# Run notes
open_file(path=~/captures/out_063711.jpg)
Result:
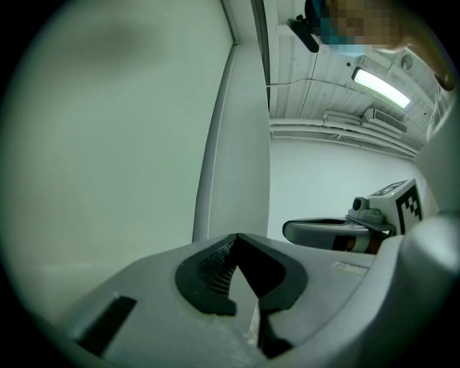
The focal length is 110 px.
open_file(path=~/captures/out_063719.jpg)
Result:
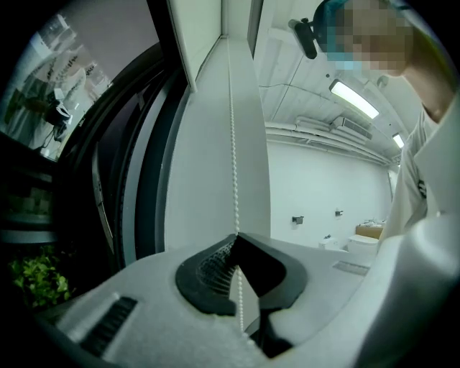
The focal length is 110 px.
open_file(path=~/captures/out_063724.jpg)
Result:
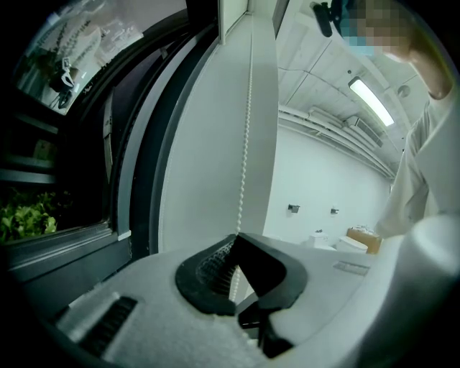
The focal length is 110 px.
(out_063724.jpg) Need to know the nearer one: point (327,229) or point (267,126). point (267,126)
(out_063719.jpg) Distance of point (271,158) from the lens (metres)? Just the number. 1.841
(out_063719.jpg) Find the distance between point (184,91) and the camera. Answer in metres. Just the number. 0.238
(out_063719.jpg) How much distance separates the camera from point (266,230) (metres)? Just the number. 0.212
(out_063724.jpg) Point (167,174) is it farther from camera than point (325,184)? no
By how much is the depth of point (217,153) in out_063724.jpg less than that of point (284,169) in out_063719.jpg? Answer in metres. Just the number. 1.592
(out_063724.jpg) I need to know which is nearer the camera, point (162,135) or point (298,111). point (162,135)
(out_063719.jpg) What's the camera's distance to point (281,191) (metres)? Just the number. 1.725
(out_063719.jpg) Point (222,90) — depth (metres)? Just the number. 0.281
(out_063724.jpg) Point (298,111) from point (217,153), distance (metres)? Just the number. 1.820
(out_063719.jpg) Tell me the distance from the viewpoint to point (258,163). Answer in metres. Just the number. 0.241
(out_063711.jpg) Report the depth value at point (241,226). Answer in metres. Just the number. 0.265
